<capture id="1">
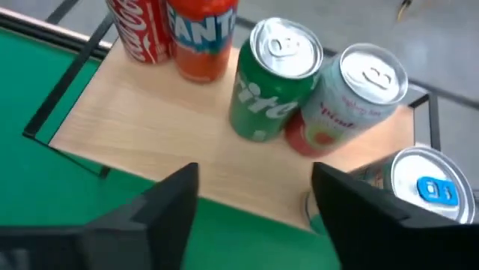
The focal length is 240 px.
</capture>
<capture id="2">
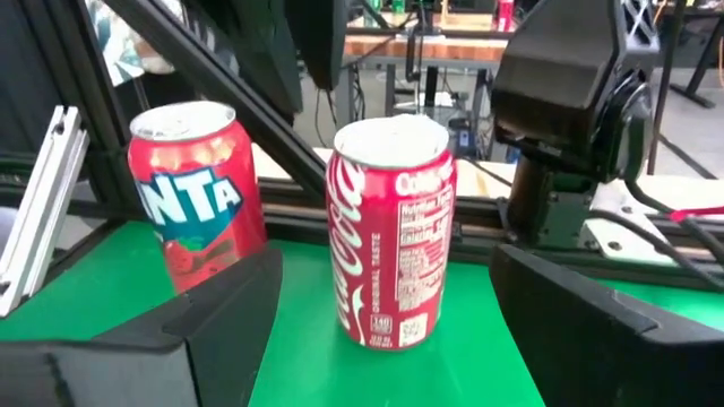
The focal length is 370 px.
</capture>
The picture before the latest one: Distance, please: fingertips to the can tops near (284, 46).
About 10.6 centimetres.
